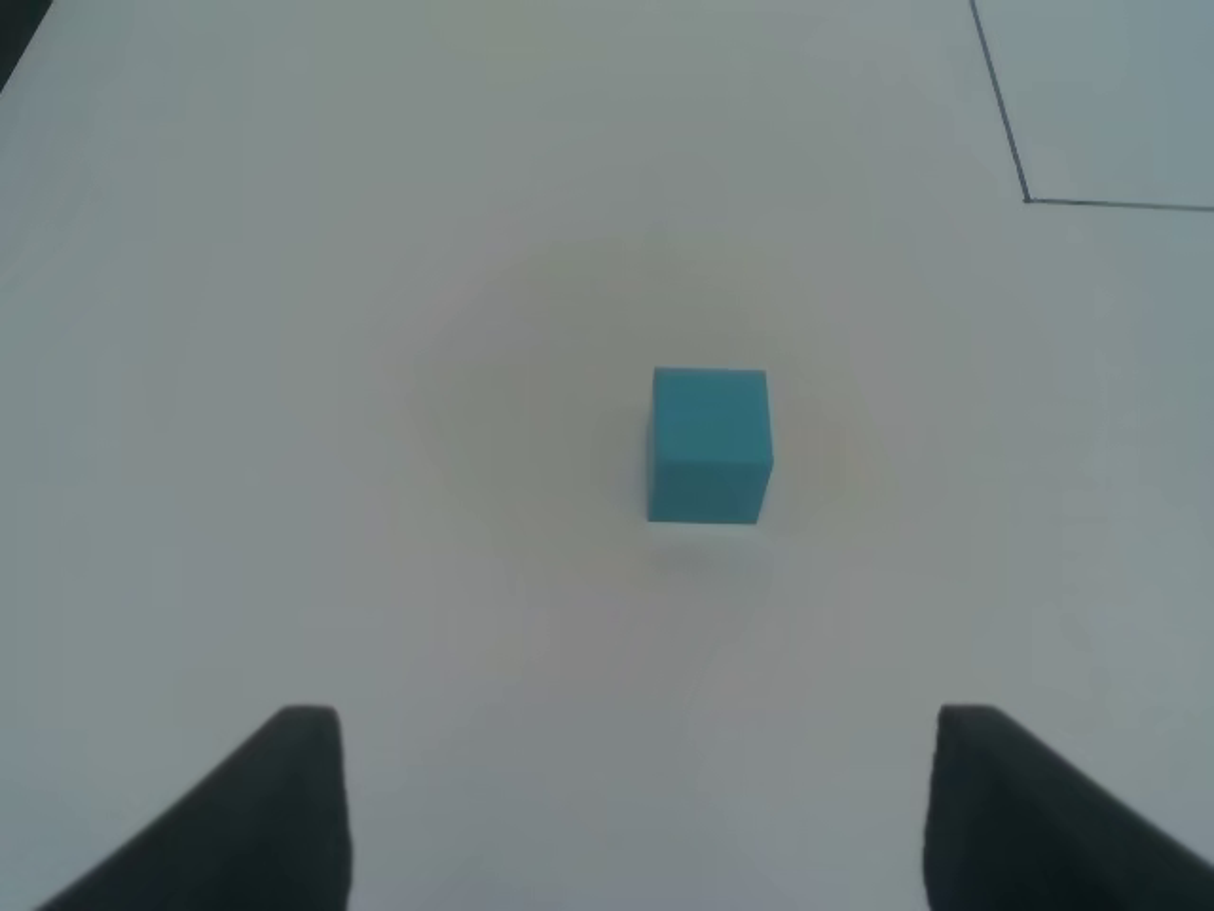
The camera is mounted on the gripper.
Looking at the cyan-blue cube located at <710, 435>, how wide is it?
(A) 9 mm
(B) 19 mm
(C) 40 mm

(C) 40 mm

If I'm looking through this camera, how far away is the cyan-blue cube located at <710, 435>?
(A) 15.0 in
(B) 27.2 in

(A) 15.0 in

